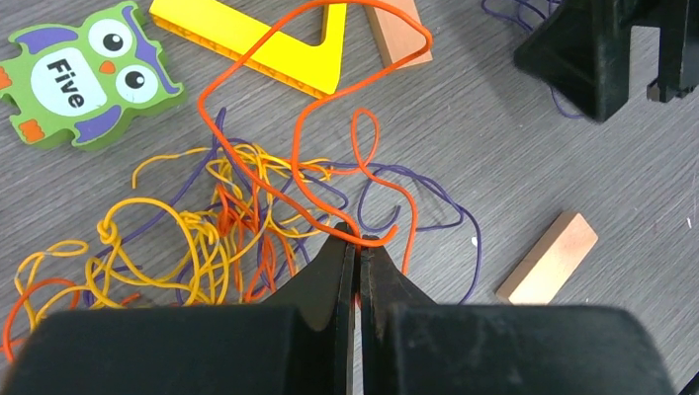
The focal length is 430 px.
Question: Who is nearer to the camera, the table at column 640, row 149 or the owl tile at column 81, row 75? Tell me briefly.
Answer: The owl tile, it seems.

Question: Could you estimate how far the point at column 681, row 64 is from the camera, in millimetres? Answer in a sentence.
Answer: I'd say 178 millimeters.

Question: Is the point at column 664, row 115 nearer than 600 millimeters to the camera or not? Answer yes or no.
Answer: yes

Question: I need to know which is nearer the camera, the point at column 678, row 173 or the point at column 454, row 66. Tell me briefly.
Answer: Should be the point at column 454, row 66.

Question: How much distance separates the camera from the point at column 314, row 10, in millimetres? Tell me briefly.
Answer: About 238 millimeters.

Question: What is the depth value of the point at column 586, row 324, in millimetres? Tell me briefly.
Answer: Roughly 33 millimeters.

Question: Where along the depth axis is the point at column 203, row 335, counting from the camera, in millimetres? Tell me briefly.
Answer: Looks like 33 millimeters.

